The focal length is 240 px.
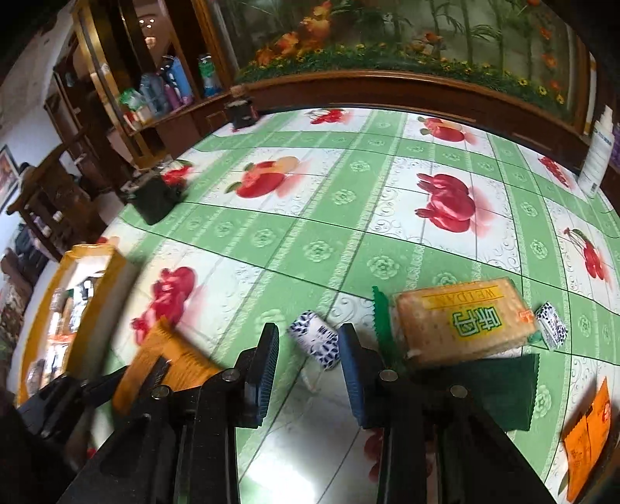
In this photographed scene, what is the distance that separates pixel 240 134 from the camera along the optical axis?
1.263 ft

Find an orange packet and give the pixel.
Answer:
(584, 438)

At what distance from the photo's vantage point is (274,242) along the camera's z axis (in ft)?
0.647

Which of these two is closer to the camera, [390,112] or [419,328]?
[419,328]

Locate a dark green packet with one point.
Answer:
[500, 387]

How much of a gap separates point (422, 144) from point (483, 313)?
9.81 inches

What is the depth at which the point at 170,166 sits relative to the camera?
1.173 feet

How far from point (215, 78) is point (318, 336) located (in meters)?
1.458

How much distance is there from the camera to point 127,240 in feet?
0.858

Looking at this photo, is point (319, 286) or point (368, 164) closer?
point (319, 286)

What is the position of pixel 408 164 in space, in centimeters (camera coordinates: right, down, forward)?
(11.4, -11.5, 23.1)

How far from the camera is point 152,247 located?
0.773ft

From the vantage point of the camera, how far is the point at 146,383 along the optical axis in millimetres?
119

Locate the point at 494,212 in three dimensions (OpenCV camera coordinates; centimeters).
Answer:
(18.1, -5.3, 17.2)

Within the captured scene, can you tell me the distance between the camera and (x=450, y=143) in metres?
0.249

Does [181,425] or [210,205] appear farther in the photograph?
[210,205]

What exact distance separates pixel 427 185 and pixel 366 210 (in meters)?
0.076

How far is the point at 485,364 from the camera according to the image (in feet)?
0.328

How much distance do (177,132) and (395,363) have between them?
63.17 inches
